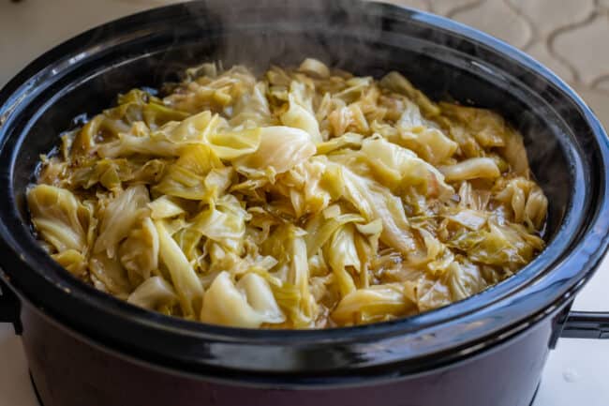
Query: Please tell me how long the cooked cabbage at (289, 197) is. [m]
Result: around 0.270 meters
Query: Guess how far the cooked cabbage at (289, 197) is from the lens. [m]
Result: around 0.590 meters
